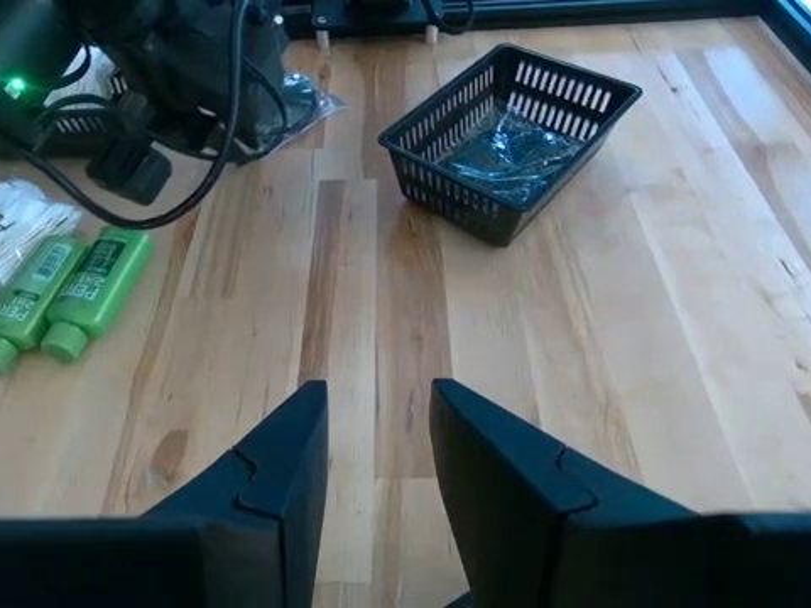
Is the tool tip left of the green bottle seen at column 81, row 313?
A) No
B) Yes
A
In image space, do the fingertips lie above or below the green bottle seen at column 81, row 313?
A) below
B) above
A
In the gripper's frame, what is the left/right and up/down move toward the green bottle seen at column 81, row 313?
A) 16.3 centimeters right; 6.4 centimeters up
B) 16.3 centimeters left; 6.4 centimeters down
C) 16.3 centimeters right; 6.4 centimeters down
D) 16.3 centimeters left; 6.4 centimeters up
B
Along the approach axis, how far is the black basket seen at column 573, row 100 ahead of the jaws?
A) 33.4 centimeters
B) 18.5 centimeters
A
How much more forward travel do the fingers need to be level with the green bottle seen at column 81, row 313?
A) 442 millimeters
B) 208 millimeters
B
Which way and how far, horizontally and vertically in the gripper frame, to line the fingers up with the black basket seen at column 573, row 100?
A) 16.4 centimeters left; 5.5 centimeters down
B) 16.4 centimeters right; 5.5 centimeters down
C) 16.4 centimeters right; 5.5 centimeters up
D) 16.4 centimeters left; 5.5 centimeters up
C
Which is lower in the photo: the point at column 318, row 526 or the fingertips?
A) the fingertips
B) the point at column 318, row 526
B
